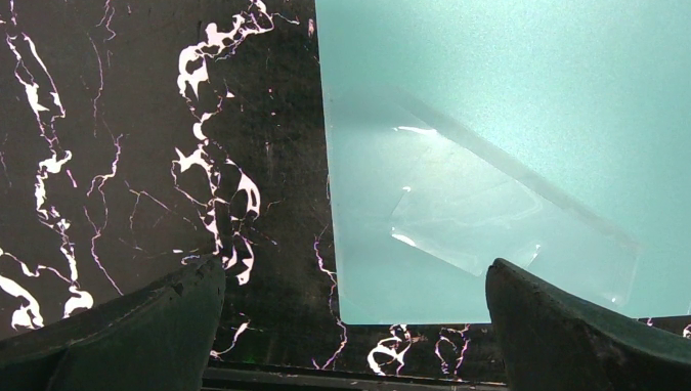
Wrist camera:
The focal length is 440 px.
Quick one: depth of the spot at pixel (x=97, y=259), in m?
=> 0.290 meters.
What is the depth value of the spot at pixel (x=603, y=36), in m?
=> 0.219 meters.
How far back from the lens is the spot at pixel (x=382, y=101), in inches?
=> 9.4 inches.
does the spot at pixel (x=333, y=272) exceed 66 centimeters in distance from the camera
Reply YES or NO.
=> NO.
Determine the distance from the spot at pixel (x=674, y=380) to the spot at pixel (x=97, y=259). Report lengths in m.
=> 0.311 meters.
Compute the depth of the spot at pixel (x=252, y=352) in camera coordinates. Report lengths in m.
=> 0.316 meters.
